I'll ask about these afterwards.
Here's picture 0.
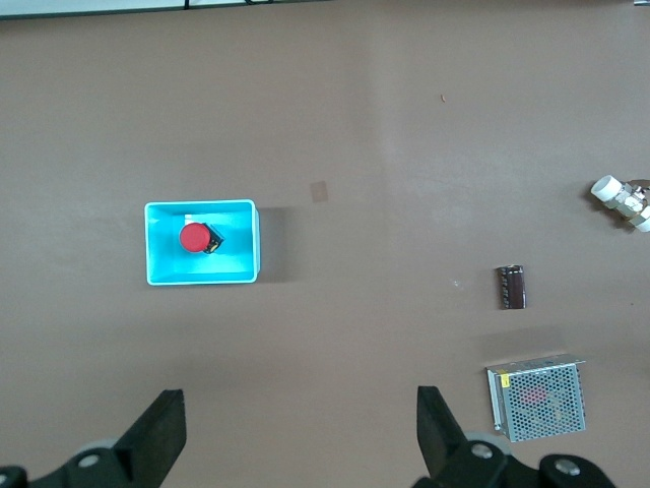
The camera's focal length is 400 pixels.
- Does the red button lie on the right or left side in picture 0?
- Left.
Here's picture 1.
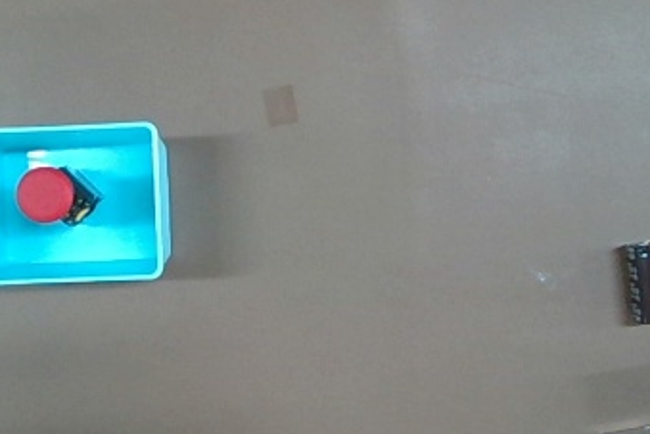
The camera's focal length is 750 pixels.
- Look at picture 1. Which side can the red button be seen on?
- Left.
